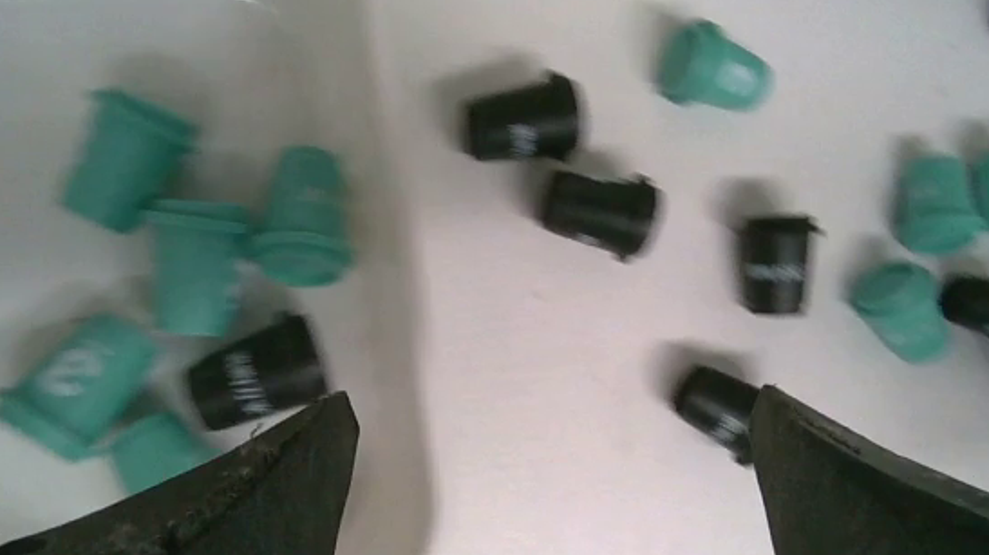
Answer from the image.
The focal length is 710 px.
Operator: Teleop here, how wide is the green cup at pixel (85, 384) so I can set the jaws?
Robot: 2.7 centimeters
Operator: What's the camera's distance to the green cup at pixel (85, 384)?
Robot: 21.3 centimeters
